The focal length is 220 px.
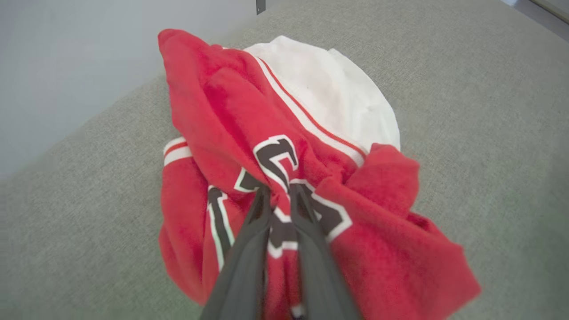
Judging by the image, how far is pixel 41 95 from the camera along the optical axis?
0.919 feet

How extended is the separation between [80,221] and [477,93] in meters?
0.390

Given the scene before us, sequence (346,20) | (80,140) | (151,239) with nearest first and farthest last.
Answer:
1. (151,239)
2. (80,140)
3. (346,20)

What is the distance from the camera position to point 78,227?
0.151 m

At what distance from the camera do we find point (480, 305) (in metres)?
0.142

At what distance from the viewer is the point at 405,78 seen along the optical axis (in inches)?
9.28

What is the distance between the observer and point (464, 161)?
191mm

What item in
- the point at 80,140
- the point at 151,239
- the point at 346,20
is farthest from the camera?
the point at 346,20

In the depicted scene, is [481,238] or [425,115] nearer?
[481,238]

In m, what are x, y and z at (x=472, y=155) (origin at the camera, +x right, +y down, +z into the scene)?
(0.174, 0.003, 0.194)

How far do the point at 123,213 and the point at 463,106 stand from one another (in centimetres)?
32.5

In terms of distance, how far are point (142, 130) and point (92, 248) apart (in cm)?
9.9

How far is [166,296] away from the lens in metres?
0.133

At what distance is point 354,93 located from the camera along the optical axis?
0.597ft

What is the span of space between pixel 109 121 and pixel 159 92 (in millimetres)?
51

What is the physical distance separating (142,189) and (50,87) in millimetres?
264

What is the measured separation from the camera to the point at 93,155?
181mm

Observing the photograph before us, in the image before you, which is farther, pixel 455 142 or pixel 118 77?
pixel 118 77

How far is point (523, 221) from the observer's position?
17.1cm

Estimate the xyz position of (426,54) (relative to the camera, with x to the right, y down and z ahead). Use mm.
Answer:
(175, -120, 261)

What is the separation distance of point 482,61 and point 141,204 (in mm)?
402

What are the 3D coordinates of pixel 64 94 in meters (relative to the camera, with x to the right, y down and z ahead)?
(-0.312, -0.082, 0.299)

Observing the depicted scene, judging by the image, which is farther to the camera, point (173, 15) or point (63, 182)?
point (173, 15)
